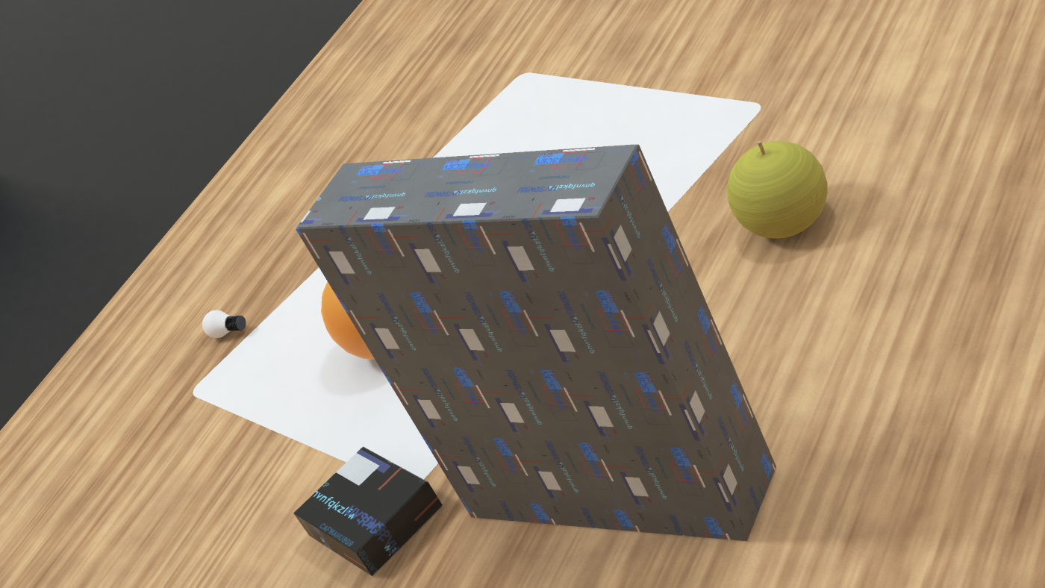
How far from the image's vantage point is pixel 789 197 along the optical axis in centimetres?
101.9

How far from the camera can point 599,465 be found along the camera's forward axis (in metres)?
0.876

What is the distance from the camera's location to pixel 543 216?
0.752m

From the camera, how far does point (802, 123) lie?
1152 mm

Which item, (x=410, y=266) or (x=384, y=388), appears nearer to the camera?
(x=410, y=266)

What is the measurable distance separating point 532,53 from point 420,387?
1.880 ft

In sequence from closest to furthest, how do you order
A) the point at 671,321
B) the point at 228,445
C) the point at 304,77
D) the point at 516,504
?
the point at 671,321 < the point at 516,504 < the point at 228,445 < the point at 304,77

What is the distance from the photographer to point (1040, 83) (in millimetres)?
1078

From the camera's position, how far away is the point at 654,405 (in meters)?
0.817

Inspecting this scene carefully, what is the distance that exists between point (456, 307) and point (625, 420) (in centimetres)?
10.9

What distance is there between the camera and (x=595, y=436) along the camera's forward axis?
2.814 ft

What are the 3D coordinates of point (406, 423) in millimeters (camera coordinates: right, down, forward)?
(-79, 88, 1067)

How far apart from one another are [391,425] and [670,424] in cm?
30.0

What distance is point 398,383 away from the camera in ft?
2.949

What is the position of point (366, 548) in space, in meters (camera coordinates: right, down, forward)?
(-0.095, 0.155, 0.957)

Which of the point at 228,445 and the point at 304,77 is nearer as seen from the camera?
the point at 228,445

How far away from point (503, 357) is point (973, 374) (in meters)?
0.275
